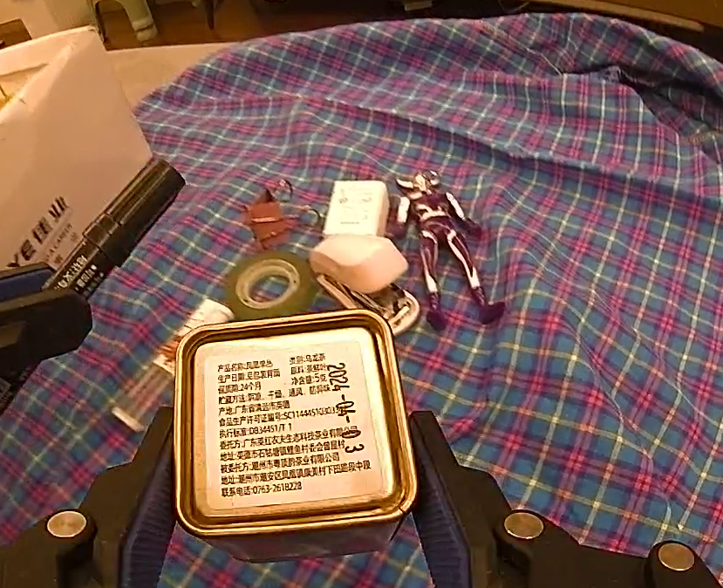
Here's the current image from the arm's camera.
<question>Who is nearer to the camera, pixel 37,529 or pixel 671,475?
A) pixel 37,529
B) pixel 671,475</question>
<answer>A</answer>
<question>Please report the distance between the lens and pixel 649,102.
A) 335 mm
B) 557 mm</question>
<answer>A</answer>
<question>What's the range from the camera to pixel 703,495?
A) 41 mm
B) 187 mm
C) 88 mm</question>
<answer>B</answer>
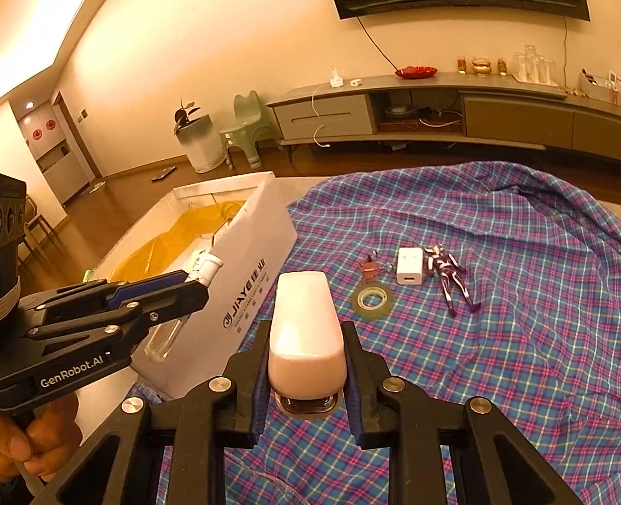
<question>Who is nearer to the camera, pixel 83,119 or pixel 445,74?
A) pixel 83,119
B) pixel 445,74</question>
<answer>B</answer>
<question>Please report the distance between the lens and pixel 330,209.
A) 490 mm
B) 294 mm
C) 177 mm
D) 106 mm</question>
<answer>A</answer>
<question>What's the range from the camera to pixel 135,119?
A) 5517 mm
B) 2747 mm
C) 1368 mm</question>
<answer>B</answer>
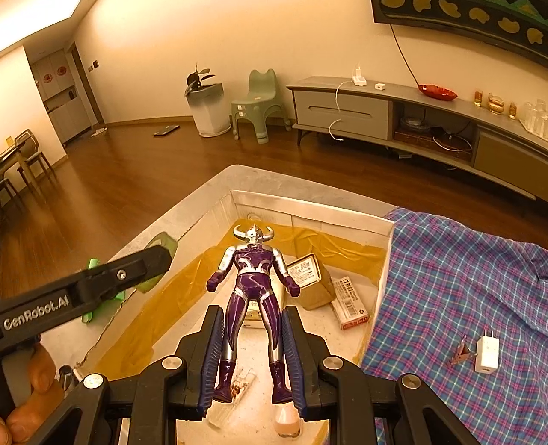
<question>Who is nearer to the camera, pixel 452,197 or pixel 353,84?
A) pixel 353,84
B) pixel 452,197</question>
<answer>B</answer>
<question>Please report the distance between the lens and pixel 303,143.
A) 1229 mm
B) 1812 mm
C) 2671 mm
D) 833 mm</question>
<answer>B</answer>
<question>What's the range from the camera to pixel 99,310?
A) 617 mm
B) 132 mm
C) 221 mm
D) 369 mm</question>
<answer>D</answer>
